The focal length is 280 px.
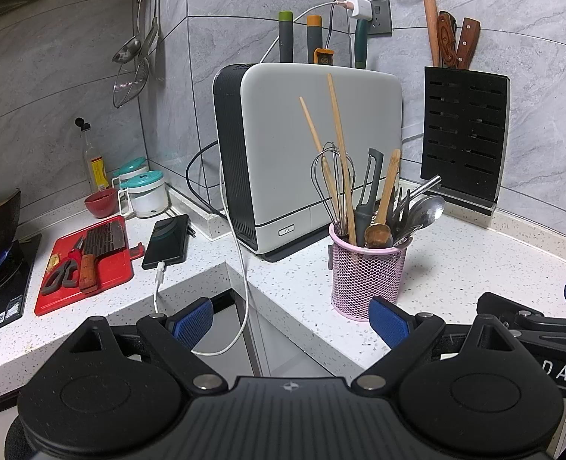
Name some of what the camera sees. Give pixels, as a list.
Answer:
- pink mesh holder (367,274)

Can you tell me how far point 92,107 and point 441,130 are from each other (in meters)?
0.925

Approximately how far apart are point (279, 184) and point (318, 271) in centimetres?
13.3

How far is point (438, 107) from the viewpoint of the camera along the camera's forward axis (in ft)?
1.355

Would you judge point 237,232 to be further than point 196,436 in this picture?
Yes

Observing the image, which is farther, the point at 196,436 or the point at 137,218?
the point at 137,218

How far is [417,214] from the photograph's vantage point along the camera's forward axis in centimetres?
26.5

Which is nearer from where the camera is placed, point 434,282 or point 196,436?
point 196,436

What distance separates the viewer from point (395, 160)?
0.912 ft

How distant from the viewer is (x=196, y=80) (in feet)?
1.275

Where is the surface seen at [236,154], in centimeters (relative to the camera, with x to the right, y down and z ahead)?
(-6.0, -9.9, 35.3)

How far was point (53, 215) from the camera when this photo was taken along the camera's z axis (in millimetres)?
658

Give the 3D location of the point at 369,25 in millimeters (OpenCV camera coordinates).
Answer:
(191, -461, 481)

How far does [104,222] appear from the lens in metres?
0.610

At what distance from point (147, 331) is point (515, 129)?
1.874 ft

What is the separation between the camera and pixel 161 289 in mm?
374

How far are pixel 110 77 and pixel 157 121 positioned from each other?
0.303m

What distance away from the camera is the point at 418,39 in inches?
16.58
